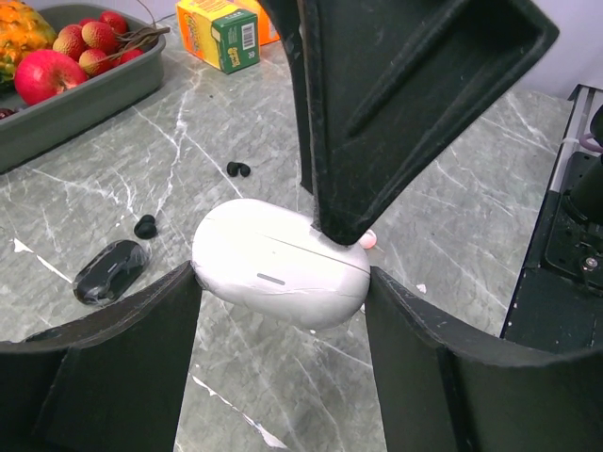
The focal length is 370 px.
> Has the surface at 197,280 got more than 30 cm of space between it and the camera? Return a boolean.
False
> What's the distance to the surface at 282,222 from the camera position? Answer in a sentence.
I'd estimate 13.1 cm.
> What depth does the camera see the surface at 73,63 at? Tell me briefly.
45.3 cm, roughly.
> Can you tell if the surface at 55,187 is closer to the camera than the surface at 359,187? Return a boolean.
False
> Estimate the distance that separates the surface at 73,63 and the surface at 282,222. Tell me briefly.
Best guess: 47.1 cm.
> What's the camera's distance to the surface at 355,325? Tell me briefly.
31.0 cm from the camera.
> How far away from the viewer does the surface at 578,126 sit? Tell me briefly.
Looks like 49.5 cm.
